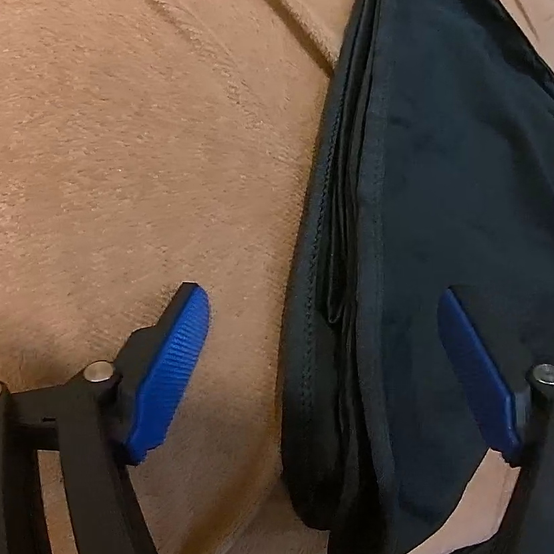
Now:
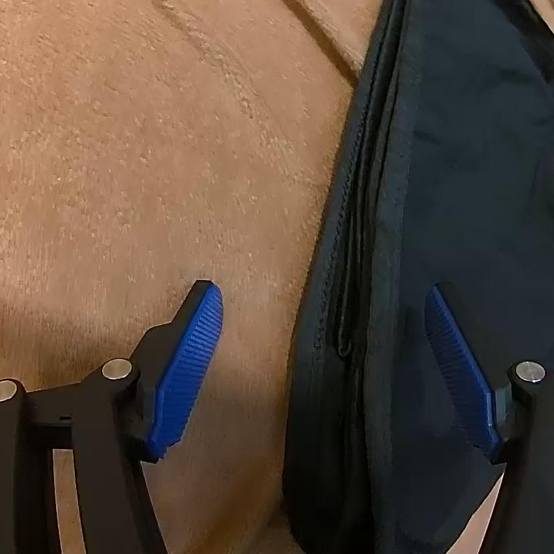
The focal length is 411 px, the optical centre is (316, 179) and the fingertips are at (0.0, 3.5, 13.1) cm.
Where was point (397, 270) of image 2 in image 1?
[380, 242]
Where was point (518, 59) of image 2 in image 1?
[488, 53]
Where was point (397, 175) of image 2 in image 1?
[375, 155]
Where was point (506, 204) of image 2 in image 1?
[477, 186]
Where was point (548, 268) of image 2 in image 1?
[521, 248]
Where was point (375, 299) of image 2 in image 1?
[361, 268]
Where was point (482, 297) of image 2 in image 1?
[461, 273]
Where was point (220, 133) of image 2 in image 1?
[211, 118]
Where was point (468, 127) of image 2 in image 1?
[439, 114]
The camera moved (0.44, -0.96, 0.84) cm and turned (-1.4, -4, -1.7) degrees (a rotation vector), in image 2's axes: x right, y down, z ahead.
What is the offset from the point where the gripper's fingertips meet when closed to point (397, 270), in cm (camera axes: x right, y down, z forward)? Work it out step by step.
Same point in image 1: (380, 242)
Lens distortion: small
Corrected for the turn = (380, 242) rotated by (1.4, 4, 1.7) degrees = (408, 235)
Shift in y = 235 - 270 = -35 px
Pixels from centre = 235 - 179 = 56 px
Depth = (focal length · move down - pixels from centre · move ahead) / shift = (411 · (-0.96) - 56 · 0.84) / (-35) = (-394.56 - 47.04) / (-35) = -441.6 / (-35) = 12.6 cm
Right of the camera = (x - centre x) · depth / focal length = (397 - 316) · 12.6 / 411 = 2.5 cm
Down from the camera = (y - centre y) · depth / focal length = (270 - 179) · 12.6 / 411 = 2.8 cm
Offset = (right, down, depth) - fingertips = (2.5, 2.8, 12.6) - (0.0, 3.5, 13.1) = (2.5, -0.7, -0.5) cm
Would the fingertips close on that exact spot? maybe
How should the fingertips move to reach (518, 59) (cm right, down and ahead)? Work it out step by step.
Same point in image 1: (488, 53)
Lens distortion: too large to triangulate
Estimated depth ≈ 19.9 cm
Right of the camera ≈ 11.1 cm
Down from the camera ≈ -6.6 cm
Offset = (right, down, depth) - fingertips = (11.1, -6.6, 19.9) - (0.0, 3.5, 13.1) = (11.1, -10.1, 6.8) cm
Would the fingertips close on that exact spot? no
